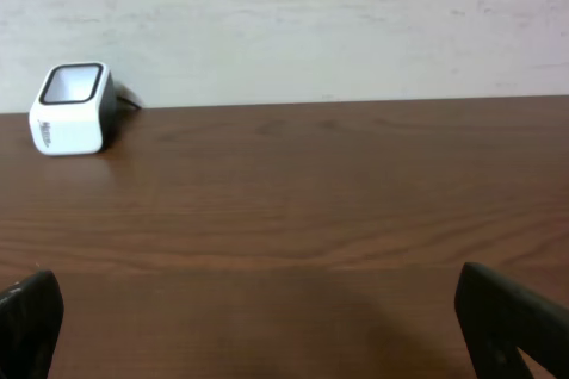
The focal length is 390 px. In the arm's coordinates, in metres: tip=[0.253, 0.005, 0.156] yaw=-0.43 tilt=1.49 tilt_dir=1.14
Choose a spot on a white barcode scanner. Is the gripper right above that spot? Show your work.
White barcode scanner: at (73, 110)
Where the gripper would land: below the picture
Error right in the picture ≈ -0.225 m
Error up in the picture ≈ 0.376 m
Picture right, in the arm's axes = (cos(yaw), sin(yaw)) = (cos(-0.43), sin(-0.43)) = (0.909, -0.417)
Picture up, in the arm's axes = (-sin(yaw), cos(yaw)) = (0.417, 0.909)
Move = error right × picture right + error up × picture up = -0.225 × (0.909, -0.417) + 0.376 × (0.417, 0.909) = (-0.048, 0.436) m
Target = tip + move = (0.253, 0.005) + (-0.048, 0.436) = (0.205, 0.441) m
Distance to move = √((-0.048)² + 0.436²) = 0.439 m
Lined up (within 0.02 m)? 0.439 ≥ 0.02, so no
